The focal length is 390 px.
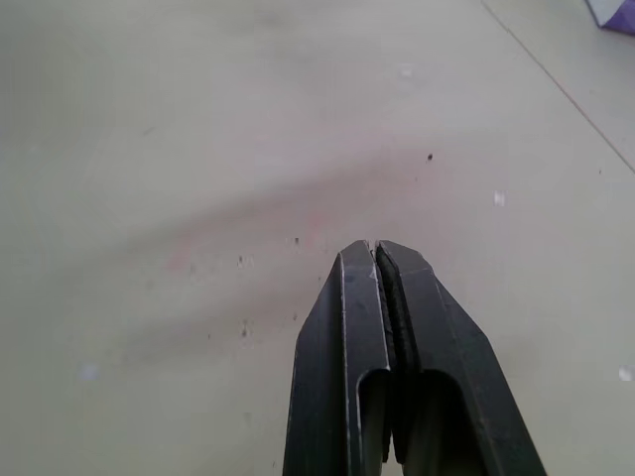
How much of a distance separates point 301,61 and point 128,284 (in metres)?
0.14

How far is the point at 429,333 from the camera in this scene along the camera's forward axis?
0.06m

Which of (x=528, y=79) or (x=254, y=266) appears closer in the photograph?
(x=254, y=266)

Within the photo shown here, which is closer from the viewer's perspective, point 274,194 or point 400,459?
point 400,459

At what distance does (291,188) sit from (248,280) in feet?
0.15

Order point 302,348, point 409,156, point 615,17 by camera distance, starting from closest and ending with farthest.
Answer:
point 302,348
point 409,156
point 615,17

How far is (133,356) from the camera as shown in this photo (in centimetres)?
13.0

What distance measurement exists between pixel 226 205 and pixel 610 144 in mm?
220

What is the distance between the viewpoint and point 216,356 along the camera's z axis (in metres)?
0.14

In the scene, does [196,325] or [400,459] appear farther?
[196,325]

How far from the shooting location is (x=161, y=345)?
0.436ft

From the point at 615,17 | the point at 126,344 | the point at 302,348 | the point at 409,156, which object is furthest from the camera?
the point at 615,17

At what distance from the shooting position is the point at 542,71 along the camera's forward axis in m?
0.24

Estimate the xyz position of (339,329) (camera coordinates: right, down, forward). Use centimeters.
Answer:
(0.4, 1.5, 6.5)

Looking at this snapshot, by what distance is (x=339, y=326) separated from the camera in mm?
65

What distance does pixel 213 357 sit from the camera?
0.13 m

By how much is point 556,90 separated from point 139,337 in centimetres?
26.2

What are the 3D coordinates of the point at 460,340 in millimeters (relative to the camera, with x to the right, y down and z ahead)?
(24, 17, 62)

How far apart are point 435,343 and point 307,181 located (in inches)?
4.75

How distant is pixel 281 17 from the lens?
8.31 inches

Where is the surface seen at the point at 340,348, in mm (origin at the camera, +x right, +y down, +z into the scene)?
(4, 18, 62)

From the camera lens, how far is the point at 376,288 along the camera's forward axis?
0.238 feet
